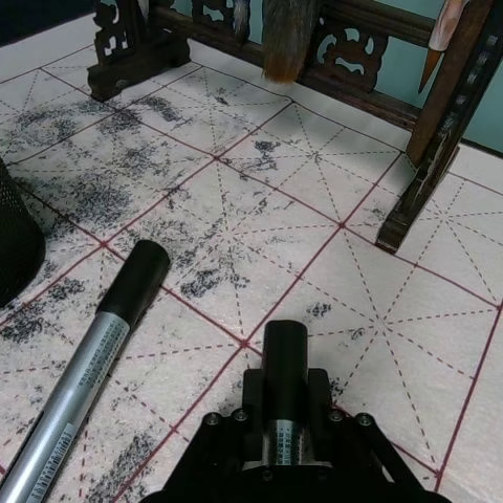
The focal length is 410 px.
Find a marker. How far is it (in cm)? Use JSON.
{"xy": [29, 477], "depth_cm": 14.3}
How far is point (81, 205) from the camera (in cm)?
24.5
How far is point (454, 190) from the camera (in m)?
0.280
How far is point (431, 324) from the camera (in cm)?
20.9
